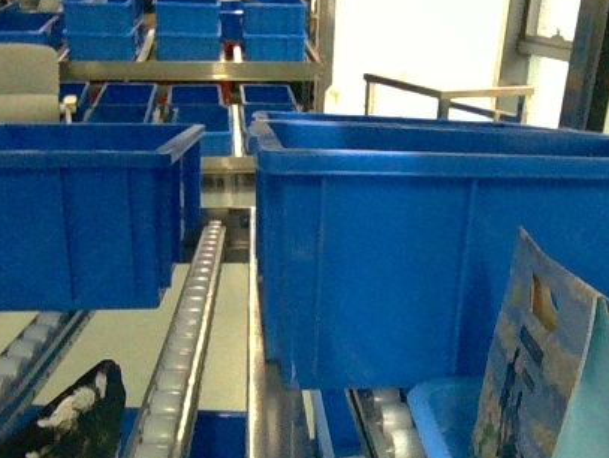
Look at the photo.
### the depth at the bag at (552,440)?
The z-distance from the camera to the bag at (552,440) is 9.8 in.

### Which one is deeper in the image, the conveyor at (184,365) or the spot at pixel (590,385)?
Between the spot at pixel (590,385) and the conveyor at (184,365), the one lying at greater depth is the conveyor at (184,365).

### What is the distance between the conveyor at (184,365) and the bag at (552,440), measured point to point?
The distance of the conveyor at (184,365) from the bag at (552,440) is about 14.2 in.

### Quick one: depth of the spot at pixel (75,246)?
The z-distance from the camera to the spot at pixel (75,246) is 24.6 in.

